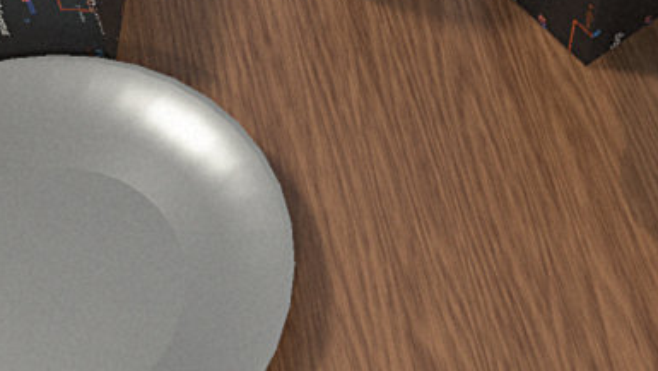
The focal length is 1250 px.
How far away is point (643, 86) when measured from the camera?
0.528 metres

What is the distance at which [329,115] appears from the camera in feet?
1.732

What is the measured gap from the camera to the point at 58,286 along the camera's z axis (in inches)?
19.23

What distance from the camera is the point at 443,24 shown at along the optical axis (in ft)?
1.805

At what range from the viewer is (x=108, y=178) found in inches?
20.18

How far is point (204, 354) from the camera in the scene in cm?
46.3

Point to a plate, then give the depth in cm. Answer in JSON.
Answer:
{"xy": [16, 300], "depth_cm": 48.6}

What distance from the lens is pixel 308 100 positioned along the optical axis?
20.97 inches
